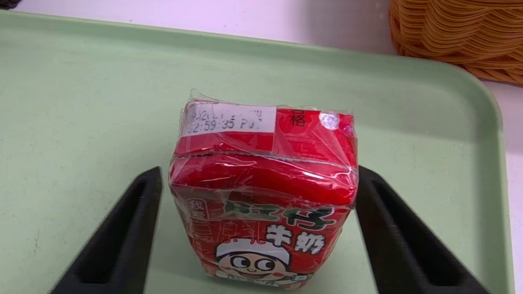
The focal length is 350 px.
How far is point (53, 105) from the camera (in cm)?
21.4
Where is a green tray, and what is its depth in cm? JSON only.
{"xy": [34, 101], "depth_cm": 21.7}
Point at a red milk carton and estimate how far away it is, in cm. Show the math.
Location: (266, 174)
Opposite edges: (170, 187), (353, 204)
Size in pixels = sqrt((353 - 170)**2 + (204 - 187)**2) = 184 px
Actual size ~ 4.7 cm
Distance = focal length * actual size / size in pixels = 350 * 4.7 / 184 = 8.9 cm
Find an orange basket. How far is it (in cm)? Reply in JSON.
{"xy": [495, 36], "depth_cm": 15.8}
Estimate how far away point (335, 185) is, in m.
0.084
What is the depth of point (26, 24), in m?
0.232
